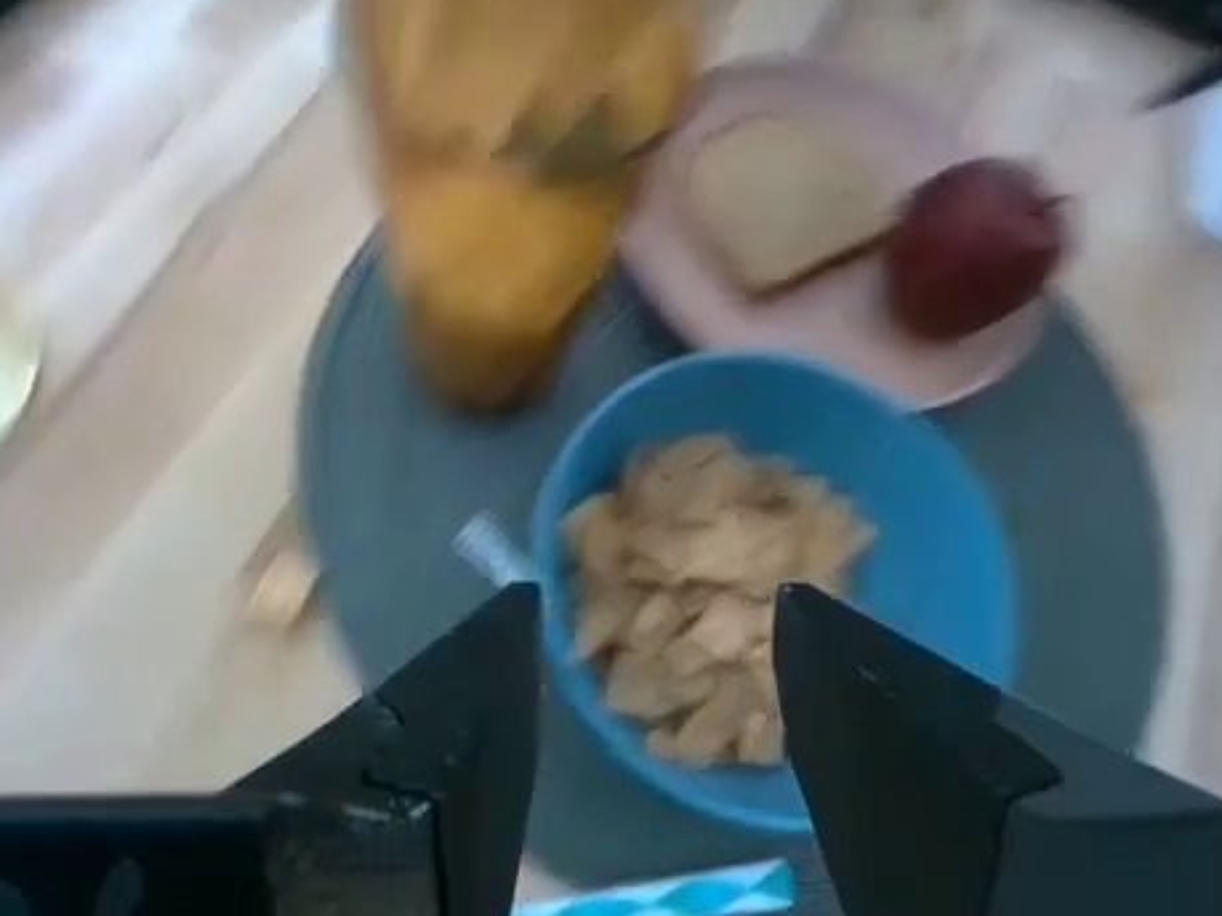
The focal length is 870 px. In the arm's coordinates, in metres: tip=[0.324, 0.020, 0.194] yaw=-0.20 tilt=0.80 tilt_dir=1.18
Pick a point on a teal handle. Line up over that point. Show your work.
Teal handle: at (653, 896)
Spot straight below the gripper: (499, 774)
Gap right in the image ≈ 0.052 m
Gap up in the image ≈ -0.037 m
Image right, in the arm's axes = (cos(yaw), sin(yaw)) = (cos(-0.20), sin(-0.20)) = (0.980, -0.199)
Image up, in the arm's axes = (-sin(yaw), cos(yaw)) = (0.199, 0.980)
Move = gap right × image right + gap up × image up = 0.052 × (0.980, -0.199) + (-0.037) × (0.199, 0.980) = (0.044, -0.047) m
Target = tip + move = (0.324, 0.020) + (0.044, -0.047) = (0.368, -0.027) m
Distance to move = √(0.044² + (-0.047)²) = 0.064 m
Already lined up (within 0.02 m)? 0.064 ≥ 0.02, so no
